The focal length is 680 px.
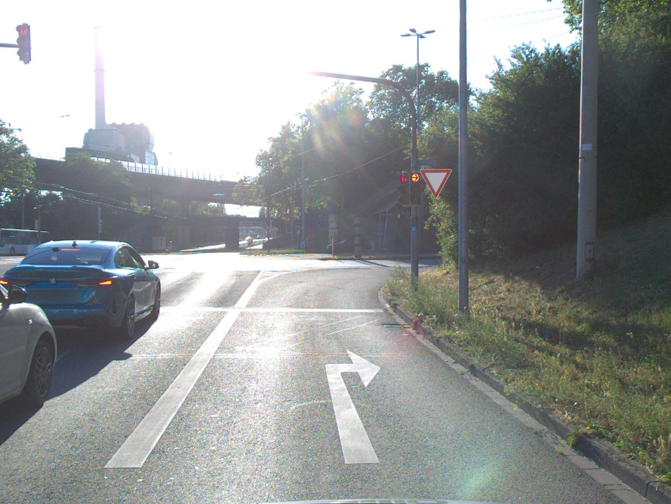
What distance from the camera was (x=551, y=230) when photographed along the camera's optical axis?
17530mm

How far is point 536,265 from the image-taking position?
625 inches

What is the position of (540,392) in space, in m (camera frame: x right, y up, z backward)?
(1.89, -1.23, -6.18)

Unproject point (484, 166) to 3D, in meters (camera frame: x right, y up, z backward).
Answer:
(4.08, 2.22, -18.39)

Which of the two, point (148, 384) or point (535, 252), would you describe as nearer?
point (148, 384)

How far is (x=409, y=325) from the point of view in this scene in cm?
1265

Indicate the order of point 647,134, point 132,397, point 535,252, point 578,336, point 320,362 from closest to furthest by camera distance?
1. point 132,397
2. point 320,362
3. point 578,336
4. point 647,134
5. point 535,252

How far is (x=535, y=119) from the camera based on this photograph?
19.1 m

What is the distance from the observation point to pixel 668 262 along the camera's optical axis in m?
12.1

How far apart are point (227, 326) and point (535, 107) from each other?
1119 cm

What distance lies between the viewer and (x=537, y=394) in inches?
241

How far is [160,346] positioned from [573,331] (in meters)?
5.88

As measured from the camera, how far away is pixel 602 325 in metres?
9.58

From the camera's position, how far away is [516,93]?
18.8 m

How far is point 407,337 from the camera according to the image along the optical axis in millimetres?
10758

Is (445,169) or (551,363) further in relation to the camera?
(445,169)

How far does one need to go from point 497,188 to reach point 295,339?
411 inches

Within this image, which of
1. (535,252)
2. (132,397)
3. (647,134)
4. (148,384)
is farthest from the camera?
(535,252)

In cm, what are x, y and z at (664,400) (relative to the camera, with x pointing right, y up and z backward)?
(249, -107, -505)

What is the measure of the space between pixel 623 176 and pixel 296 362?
11713 mm

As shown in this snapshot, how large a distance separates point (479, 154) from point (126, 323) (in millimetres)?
10998

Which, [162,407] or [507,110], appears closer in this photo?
[162,407]

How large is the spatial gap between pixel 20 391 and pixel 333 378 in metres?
3.17
